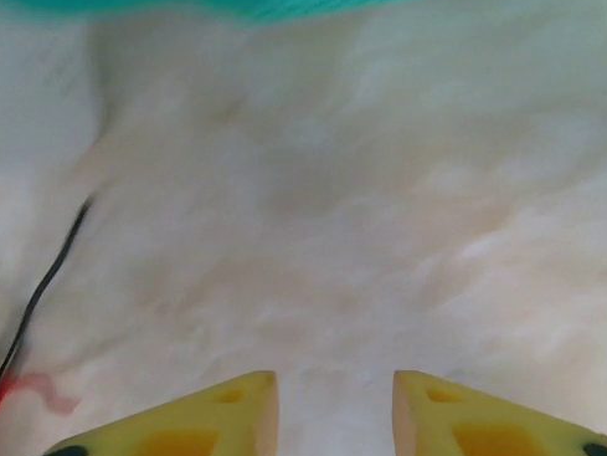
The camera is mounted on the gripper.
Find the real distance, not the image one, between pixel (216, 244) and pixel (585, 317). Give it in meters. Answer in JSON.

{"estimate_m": 0.150}

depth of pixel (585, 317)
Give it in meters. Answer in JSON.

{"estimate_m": 0.179}

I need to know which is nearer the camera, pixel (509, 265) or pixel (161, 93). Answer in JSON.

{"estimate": "pixel (509, 265)"}

